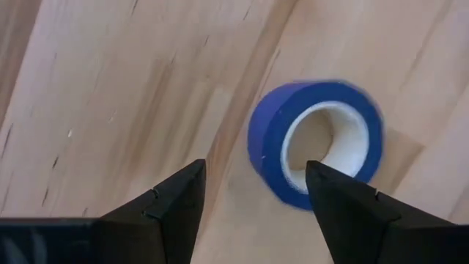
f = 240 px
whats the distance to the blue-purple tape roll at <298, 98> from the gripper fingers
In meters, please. 0.039m
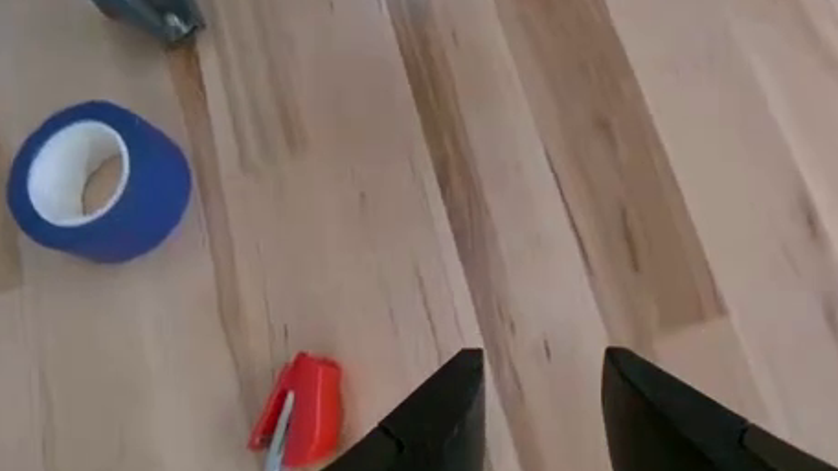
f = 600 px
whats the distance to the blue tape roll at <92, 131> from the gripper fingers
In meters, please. 0.230m
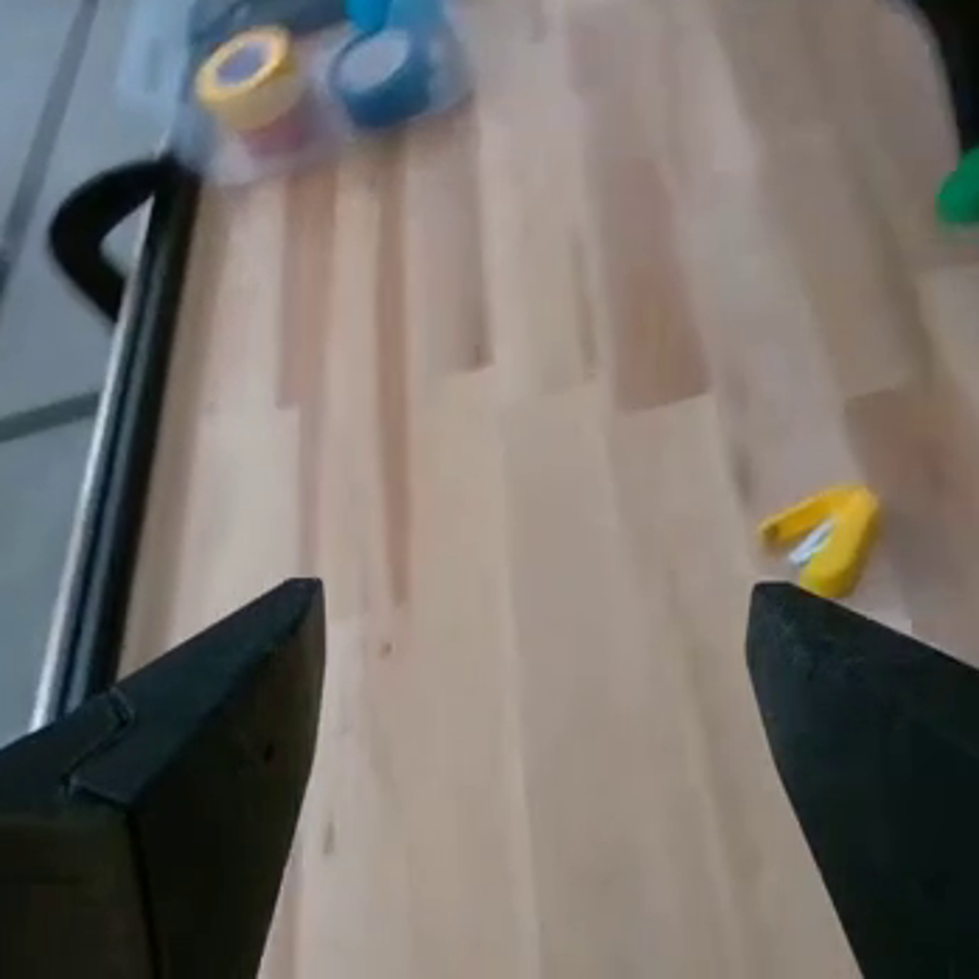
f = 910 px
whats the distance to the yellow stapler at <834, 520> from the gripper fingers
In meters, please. 0.232m
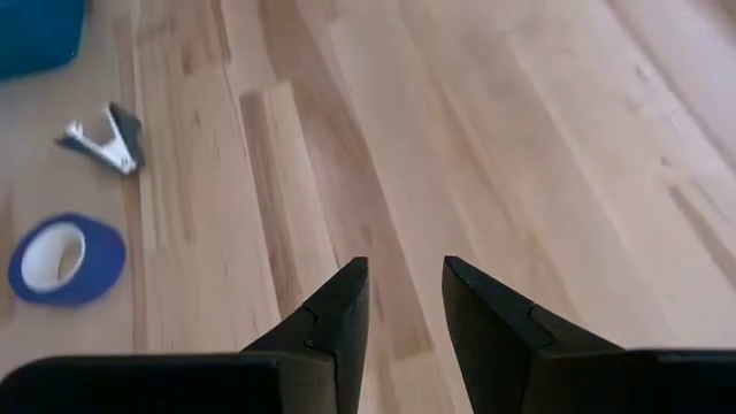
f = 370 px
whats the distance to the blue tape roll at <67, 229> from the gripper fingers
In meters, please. 0.264m
